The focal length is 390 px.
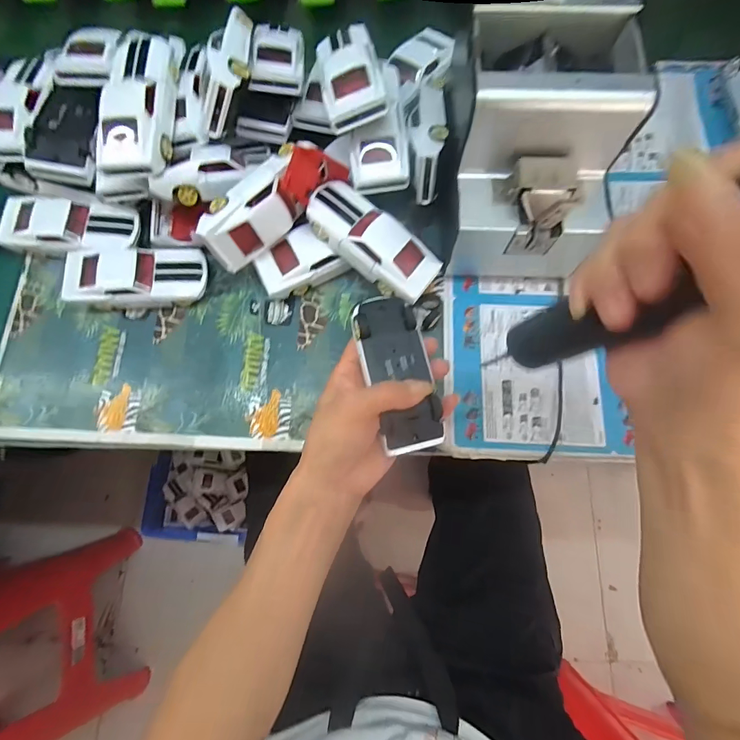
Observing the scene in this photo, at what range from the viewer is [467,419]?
14.01 inches

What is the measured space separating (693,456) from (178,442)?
1.210ft

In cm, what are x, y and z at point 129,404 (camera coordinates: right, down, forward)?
(-22.4, 3.2, 36.2)

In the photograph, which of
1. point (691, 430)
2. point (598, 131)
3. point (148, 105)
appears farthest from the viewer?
point (148, 105)

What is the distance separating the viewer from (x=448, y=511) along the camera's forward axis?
54.3 centimetres

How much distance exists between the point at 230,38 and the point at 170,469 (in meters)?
0.96

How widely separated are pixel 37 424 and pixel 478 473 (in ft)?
1.64

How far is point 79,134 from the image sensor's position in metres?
0.36

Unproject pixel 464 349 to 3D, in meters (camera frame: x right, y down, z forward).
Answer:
(0.090, -0.020, 0.373)

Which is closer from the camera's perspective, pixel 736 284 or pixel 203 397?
pixel 736 284

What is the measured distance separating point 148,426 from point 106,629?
0.98m

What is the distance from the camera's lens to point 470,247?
1.269ft

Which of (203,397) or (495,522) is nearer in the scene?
(203,397)

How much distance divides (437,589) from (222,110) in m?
0.57

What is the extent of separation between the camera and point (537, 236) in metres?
0.32

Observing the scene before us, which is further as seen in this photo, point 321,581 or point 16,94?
point 16,94

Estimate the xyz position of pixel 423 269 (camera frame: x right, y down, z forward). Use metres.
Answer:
(0.048, -0.091, 0.352)

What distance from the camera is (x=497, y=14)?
28.6 centimetres

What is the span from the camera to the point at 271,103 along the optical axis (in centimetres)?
37.2

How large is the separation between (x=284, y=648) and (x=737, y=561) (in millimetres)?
294

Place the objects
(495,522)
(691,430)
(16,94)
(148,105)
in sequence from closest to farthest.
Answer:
(691,430) < (148,105) < (16,94) < (495,522)

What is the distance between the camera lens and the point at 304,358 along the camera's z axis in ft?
1.22

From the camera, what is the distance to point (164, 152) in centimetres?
33.8
